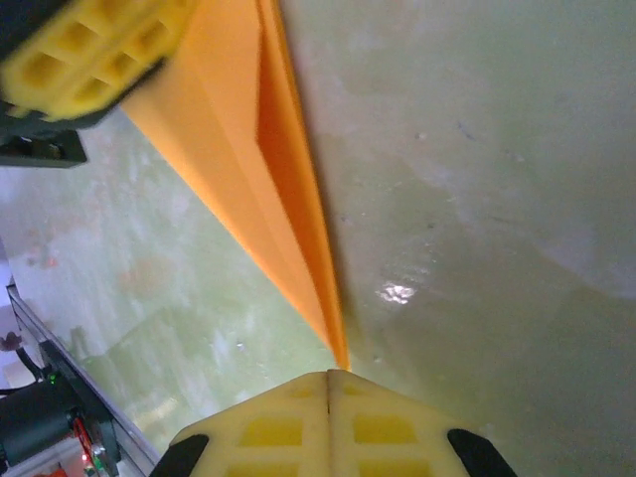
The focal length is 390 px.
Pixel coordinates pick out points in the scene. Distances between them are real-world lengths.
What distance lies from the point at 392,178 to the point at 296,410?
0.049 metres

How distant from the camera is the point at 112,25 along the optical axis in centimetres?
9.4

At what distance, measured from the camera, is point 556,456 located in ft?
0.232

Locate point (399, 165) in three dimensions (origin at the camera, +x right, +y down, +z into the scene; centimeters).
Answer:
(1.6, -1.5, 7.8)

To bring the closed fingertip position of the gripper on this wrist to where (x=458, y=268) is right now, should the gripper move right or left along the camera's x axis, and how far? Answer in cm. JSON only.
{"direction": "right", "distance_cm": 2.5}

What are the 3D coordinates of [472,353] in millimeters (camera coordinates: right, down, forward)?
(31, 23, 78)

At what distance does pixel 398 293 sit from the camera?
0.086m

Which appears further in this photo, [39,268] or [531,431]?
[39,268]

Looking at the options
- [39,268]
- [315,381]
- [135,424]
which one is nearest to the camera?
[315,381]

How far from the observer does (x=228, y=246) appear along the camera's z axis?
129 millimetres

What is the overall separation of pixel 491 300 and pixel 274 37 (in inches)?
2.87

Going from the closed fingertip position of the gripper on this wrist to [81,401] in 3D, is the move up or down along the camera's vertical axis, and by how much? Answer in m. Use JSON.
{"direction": "down", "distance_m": 0.112}

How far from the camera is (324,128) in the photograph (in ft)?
0.291

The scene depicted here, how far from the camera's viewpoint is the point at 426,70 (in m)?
0.069

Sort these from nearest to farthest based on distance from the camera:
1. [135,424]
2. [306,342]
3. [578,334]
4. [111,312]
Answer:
[578,334]
[306,342]
[111,312]
[135,424]

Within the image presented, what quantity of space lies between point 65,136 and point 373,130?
12.1 cm

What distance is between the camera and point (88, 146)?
197 mm

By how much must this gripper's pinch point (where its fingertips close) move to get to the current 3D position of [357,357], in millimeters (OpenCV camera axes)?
(8, -6, 8)

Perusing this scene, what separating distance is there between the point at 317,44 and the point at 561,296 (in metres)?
0.069

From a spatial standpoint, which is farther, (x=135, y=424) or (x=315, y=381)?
(x=135, y=424)

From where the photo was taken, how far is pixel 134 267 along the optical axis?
19.4 centimetres

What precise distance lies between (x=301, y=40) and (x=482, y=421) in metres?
0.091

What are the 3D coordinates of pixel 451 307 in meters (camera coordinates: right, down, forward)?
(0.026, 0.014, 0.078)

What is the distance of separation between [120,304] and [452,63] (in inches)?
8.75

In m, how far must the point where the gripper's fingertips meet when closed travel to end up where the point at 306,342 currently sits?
0.023

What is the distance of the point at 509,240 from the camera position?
6.7 cm

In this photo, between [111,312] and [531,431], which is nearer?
[531,431]
